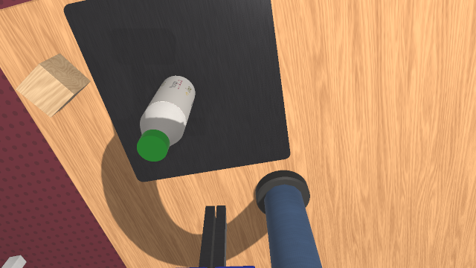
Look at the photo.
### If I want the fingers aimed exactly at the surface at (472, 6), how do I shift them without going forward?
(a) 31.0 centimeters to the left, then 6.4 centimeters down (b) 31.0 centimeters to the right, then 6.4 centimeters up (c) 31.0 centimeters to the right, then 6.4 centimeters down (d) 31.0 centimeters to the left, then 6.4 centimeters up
b

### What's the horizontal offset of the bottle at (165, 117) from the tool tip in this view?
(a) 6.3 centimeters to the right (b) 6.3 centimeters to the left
b

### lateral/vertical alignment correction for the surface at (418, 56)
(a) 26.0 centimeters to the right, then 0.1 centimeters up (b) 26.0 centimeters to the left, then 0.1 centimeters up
a

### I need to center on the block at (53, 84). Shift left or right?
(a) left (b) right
a

